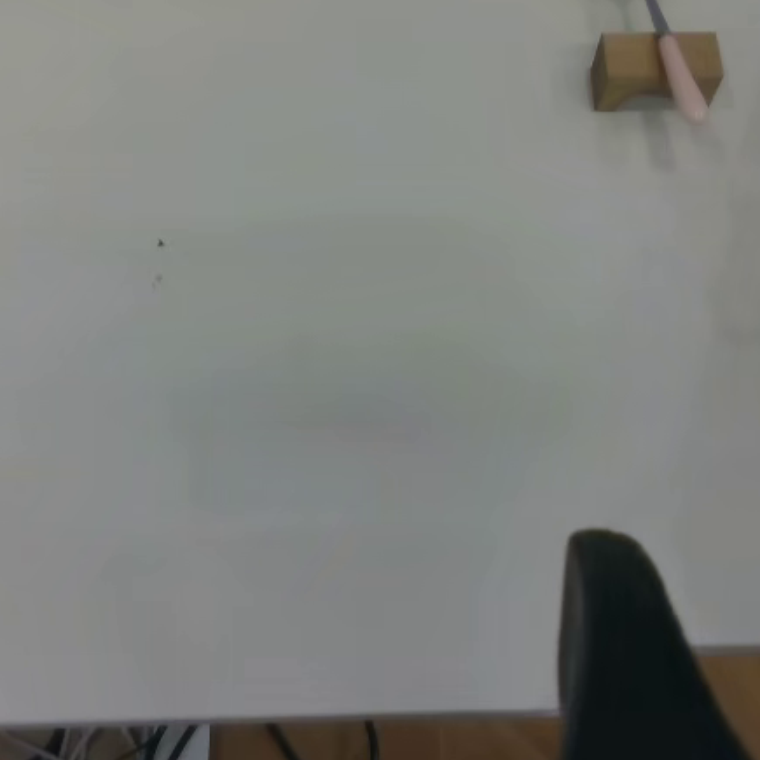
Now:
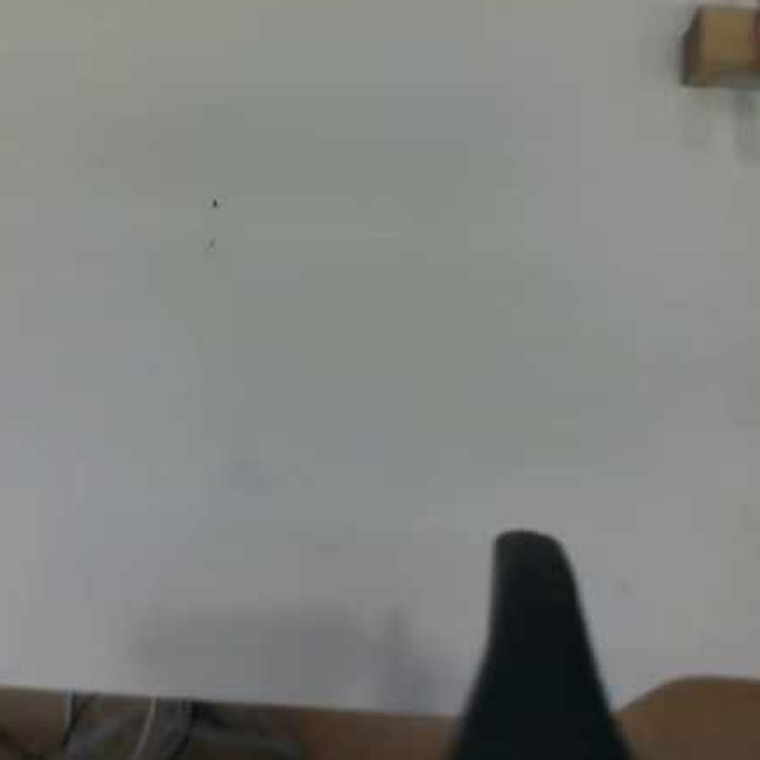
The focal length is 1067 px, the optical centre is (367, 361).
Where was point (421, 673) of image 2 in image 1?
[394, 671]
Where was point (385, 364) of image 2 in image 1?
[335, 372]
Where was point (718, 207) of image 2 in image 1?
[641, 210]
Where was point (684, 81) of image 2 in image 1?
[594, 107]
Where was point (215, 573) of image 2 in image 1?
[174, 588]
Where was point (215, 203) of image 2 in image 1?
[160, 238]
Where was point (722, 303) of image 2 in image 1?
[655, 293]
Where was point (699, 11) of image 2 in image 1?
[601, 39]
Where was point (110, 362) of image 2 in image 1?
[60, 390]
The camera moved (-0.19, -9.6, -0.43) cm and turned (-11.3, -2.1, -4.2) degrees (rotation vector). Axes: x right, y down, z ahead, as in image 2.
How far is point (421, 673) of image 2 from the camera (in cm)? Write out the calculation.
Same point in image 1: (394, 671)
Lens distortion: small
With the camera's turn undone = (394, 671) rotated by (11.3, 2.1, 4.2) degrees = (417, 455)
Parallax in y = 455 − 673 = -218 px
Pixels from centre = 455 − 361 = 94 px
Depth = (focal length × move down − pixels from centre × move ahead) / parallax = (1067 × (-9.6) − 94 × (-0.43)) / (-218) = (-10243.2 − (-40.42)) / (-218) = -10202.78 / (-218) = 46.8 cm
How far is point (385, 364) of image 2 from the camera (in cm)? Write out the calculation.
Same point in image 1: (335, 372)
Lens distortion: small
With the camera's turn undone = (335, 372) rotated by (11.3, 2.1, 4.2) degrees = (381, 158)
Parallax in y = 158 − 364 = -206 px
Pixels from centre = 158 − 361 = -203 px
Depth = (focal length × move down − pixels from centre × move ahead) / parallax = (1067 × (-9.6) − (-203) × (-0.43)) / (-206) = (-10243.2 − 87.29) / (-206) = -10330.49 / (-206) = 50.1 cm
